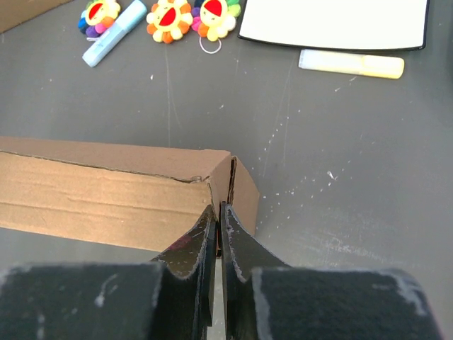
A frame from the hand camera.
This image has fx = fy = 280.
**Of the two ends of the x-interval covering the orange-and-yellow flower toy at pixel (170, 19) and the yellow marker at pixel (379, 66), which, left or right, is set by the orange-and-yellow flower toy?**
left

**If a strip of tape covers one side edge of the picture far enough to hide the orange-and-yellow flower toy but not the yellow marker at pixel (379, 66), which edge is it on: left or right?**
left

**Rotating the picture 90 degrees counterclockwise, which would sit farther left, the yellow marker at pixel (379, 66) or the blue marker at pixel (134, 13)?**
the blue marker

